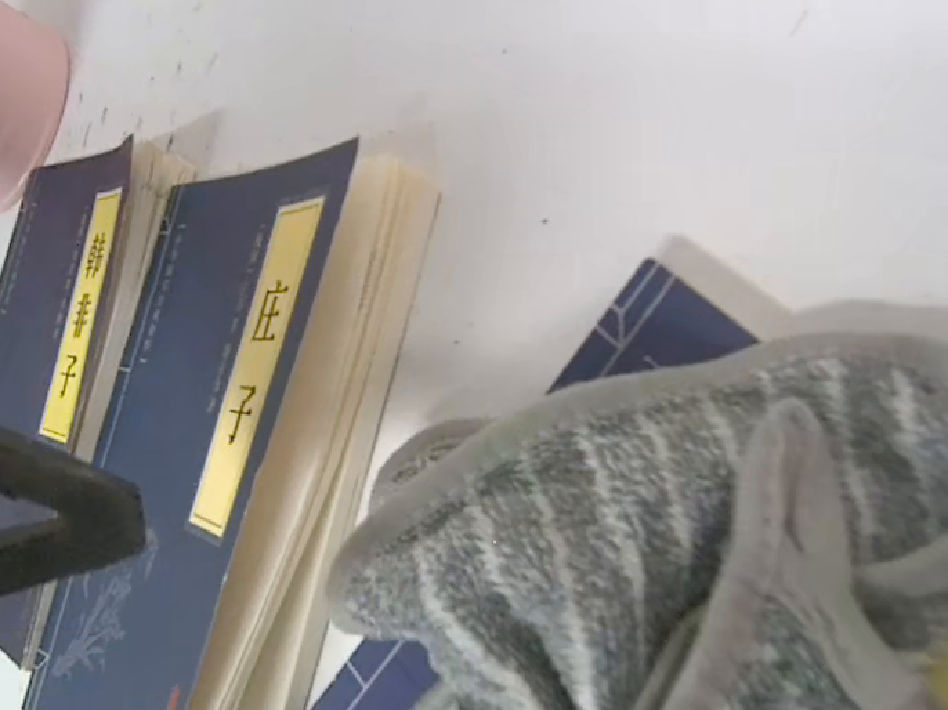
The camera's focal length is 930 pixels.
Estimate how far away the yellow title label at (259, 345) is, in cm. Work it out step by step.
Real size ≈ 9.2 cm
Edges: (205, 531), (302, 201)
Apparent size = √((302 − 205)² + (531 − 201)²) = 344 px
Distance = focal length × real size / apparent size = 930 × 9.2 / 344 = 24.9 cm
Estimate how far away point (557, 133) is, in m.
0.24
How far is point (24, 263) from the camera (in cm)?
40.1
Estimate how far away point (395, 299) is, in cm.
26.3
